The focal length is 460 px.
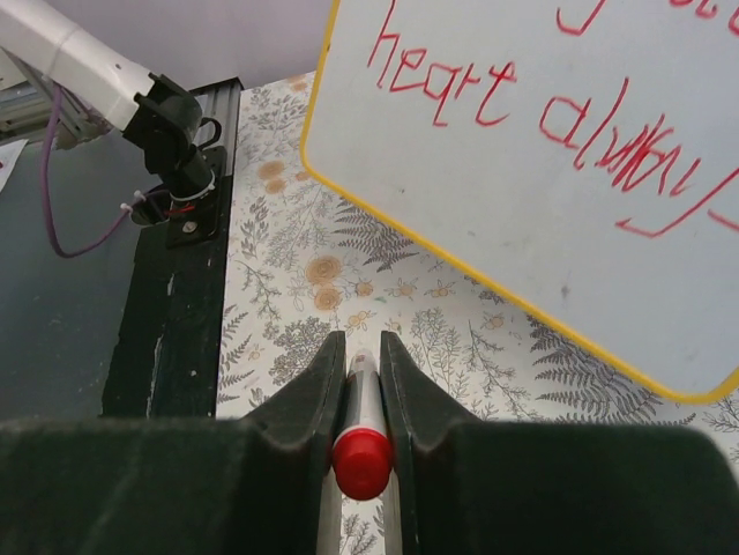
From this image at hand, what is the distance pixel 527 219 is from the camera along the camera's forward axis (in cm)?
29.1

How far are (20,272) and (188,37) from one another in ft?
1.50

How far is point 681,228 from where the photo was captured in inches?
9.55

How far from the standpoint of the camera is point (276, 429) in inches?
2.96

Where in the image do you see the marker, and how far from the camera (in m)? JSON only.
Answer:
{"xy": [363, 445], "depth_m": 0.074}

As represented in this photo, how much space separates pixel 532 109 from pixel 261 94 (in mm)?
622

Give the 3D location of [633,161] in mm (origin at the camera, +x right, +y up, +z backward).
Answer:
(145, 67, -248)

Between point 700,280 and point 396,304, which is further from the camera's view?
point 396,304

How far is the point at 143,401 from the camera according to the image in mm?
437

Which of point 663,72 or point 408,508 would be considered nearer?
point 408,508

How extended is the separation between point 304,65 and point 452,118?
0.61m

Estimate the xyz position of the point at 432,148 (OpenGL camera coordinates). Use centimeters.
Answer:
(4.3, 9.3, -31.5)

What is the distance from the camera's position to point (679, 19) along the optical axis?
0.22m

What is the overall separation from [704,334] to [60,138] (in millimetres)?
1007

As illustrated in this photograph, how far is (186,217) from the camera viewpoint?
1.954ft

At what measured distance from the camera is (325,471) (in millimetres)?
71

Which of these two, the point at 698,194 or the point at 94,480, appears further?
the point at 698,194

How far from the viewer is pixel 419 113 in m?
0.31
